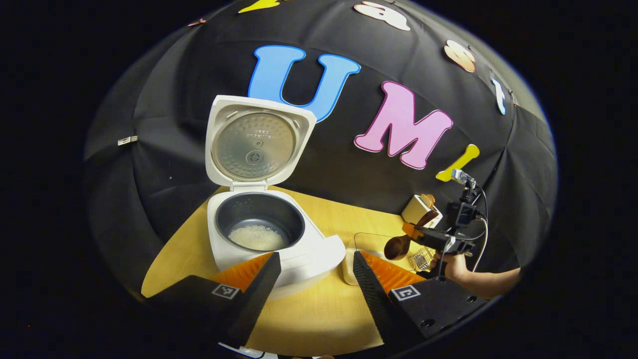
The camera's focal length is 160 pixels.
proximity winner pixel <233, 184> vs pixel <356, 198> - pixel <233, 184>
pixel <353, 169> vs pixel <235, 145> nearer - pixel <235, 145>
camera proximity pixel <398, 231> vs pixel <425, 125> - pixel <425, 125>
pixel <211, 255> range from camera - 31.2 cm
